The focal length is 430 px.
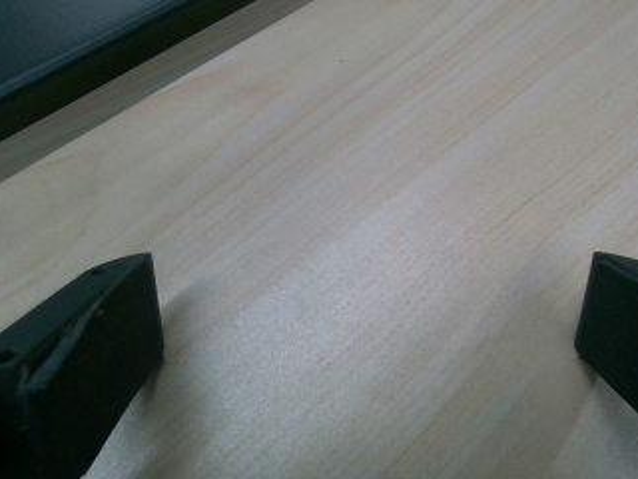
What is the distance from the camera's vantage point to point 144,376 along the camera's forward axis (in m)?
0.089

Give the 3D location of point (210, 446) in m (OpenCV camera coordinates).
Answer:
(-0.028, 0.054, 0.113)

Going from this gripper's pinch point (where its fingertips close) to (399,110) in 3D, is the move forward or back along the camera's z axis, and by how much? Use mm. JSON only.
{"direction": "forward", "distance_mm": 41}

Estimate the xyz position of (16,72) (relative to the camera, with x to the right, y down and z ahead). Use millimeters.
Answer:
(-115, -64, 166)

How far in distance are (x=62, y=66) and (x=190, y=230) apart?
0.296 feet

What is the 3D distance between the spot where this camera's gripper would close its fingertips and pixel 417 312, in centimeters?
2.5

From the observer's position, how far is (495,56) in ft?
0.542

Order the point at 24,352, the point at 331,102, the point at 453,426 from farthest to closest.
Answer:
the point at 331,102 > the point at 453,426 > the point at 24,352

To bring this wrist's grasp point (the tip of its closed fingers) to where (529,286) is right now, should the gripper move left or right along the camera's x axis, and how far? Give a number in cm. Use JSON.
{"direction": "right", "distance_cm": 5.1}

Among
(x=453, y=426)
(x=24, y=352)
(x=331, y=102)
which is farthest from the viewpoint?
(x=331, y=102)

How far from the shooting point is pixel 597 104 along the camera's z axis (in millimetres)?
153

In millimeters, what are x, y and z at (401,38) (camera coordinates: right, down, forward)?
(33, -81, 173)

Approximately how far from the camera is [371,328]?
124 millimetres

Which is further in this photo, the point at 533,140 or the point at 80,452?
the point at 533,140

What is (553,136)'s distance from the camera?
149 mm

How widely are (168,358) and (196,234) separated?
46 millimetres

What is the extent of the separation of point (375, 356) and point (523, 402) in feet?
0.132

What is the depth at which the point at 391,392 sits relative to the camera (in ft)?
0.379

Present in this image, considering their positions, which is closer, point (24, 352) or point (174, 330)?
point (24, 352)

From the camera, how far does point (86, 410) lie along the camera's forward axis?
0.071 m

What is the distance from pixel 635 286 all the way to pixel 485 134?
0.087 meters

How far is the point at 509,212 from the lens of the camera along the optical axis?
137 mm

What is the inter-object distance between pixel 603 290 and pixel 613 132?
0.093m

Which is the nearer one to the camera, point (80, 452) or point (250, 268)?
point (80, 452)

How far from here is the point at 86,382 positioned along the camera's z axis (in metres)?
0.070

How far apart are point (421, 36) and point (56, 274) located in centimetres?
15.6

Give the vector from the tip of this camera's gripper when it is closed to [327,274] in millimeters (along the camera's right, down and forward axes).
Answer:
(-8, 3, 18)
